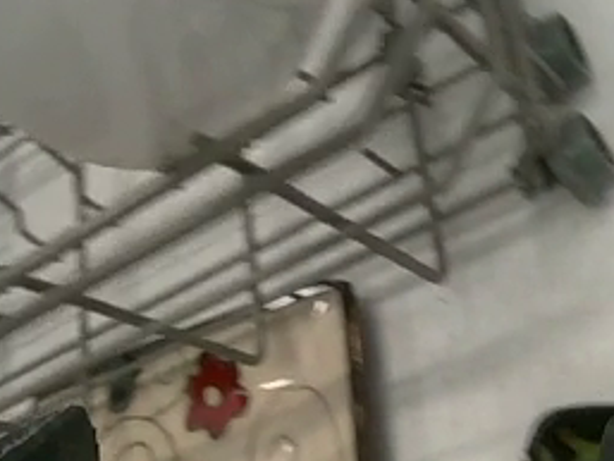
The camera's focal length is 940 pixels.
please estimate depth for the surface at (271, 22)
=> 24.6 cm or so.
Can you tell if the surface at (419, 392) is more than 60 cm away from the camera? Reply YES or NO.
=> NO
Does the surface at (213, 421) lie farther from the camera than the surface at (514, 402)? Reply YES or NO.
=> YES
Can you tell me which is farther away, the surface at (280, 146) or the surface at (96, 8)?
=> The surface at (280, 146) is the more distant one.
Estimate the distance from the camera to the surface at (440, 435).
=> Estimated at 34.9 cm.
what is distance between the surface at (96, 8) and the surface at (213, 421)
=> roughly 24.3 cm
